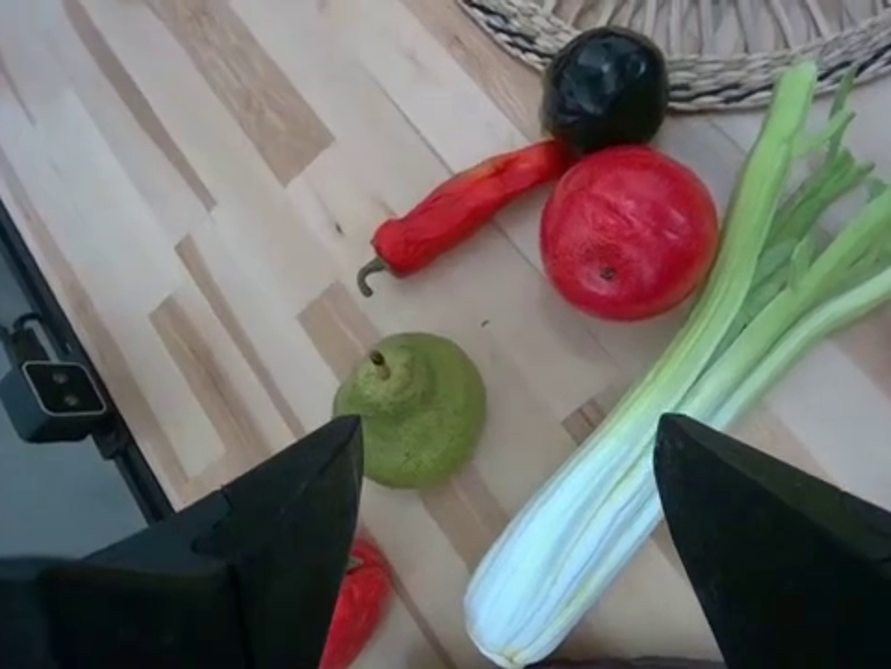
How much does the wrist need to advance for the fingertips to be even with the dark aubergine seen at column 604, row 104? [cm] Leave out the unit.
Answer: 21.2
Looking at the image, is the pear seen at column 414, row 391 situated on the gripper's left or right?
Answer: left
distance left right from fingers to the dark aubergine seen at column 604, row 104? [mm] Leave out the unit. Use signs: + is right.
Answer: 60
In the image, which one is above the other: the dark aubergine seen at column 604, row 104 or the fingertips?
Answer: the dark aubergine seen at column 604, row 104
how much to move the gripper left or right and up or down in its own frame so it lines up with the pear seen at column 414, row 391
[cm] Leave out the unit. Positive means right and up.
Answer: -2.8, -6.2
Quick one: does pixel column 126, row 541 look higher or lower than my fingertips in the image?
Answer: lower
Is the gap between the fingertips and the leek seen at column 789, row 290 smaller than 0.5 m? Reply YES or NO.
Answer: YES
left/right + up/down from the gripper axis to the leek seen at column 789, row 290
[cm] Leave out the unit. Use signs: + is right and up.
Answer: 14.0, -2.2
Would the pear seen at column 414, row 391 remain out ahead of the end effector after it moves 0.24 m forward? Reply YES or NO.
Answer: NO
